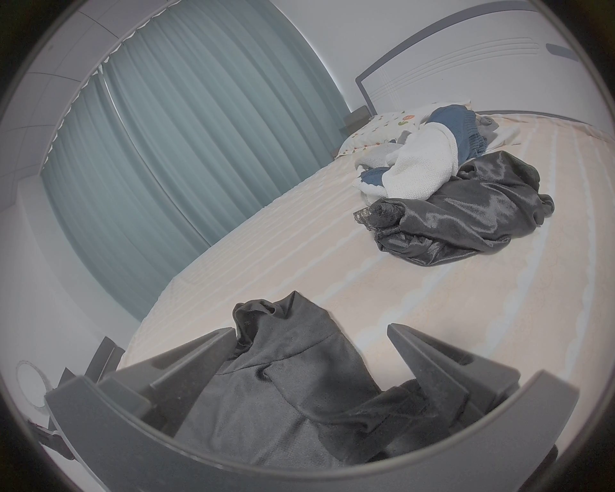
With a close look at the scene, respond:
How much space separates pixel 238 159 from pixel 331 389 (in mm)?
1463

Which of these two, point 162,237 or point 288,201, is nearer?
point 288,201

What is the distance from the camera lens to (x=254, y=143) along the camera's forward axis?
46.22 inches

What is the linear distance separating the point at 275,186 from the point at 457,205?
1.358 metres

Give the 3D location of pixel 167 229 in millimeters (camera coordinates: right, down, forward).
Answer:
(-1276, -149, 1235)

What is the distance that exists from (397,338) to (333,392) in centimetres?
7.0

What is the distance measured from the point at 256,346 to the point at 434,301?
195 millimetres

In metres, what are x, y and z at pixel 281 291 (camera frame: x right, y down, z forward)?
(-0.041, 0.074, 0.259)

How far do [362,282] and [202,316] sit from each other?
0.367 metres

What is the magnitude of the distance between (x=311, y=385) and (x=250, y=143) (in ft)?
4.850

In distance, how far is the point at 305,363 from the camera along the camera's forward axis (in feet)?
0.434

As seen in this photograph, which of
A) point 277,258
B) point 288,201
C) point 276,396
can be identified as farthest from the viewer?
point 288,201

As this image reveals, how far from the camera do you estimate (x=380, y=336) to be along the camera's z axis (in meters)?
0.130

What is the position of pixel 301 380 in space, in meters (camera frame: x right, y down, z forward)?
(-0.005, 0.116, 0.119)

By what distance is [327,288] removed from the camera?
21.3 cm

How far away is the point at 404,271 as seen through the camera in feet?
0.551

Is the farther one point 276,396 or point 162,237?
point 162,237

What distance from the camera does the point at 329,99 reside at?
3.865 ft

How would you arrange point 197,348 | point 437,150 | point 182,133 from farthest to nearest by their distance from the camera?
point 182,133, point 437,150, point 197,348

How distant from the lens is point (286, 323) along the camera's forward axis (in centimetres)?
18.5

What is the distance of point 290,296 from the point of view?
0.739 feet

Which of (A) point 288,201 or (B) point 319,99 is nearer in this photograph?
(A) point 288,201

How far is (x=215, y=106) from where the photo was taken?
963mm
